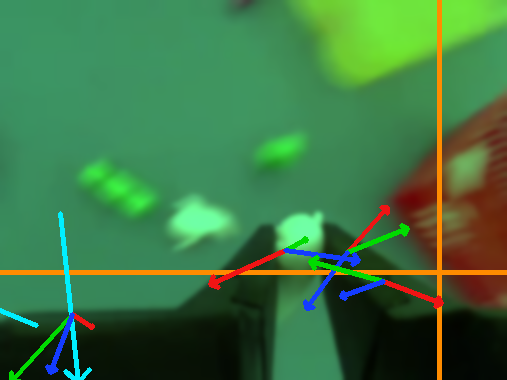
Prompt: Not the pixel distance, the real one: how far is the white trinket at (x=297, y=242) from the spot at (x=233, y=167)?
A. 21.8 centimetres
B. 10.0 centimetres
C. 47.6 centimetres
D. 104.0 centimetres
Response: B.

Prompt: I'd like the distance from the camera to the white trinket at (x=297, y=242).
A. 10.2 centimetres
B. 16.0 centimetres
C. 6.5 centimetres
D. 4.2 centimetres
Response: A.

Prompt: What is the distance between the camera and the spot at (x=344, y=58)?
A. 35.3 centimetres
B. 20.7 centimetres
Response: B.

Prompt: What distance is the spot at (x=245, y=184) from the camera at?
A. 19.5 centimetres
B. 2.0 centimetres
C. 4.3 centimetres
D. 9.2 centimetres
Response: A.

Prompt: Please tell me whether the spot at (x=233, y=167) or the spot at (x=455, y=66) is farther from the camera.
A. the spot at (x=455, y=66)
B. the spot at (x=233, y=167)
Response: A.

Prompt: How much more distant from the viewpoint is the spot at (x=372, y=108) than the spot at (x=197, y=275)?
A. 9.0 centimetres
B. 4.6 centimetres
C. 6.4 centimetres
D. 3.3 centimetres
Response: B.

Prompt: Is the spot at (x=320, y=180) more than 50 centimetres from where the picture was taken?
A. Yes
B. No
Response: B.

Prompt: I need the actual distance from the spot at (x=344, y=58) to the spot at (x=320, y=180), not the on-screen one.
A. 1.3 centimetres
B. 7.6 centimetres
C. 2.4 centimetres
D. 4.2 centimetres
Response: B.

